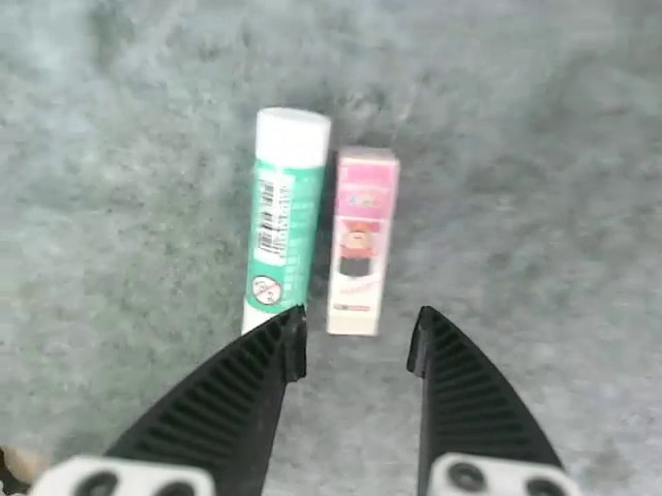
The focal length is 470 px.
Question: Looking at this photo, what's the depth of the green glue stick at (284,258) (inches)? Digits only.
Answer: 5.8

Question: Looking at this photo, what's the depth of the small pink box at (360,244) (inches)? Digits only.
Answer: 5.6

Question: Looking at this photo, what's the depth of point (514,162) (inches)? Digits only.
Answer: 5.9

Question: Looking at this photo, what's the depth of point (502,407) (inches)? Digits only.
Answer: 3.6

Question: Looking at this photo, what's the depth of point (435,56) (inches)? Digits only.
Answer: 5.4

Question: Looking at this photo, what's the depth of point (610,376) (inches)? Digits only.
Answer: 7.1

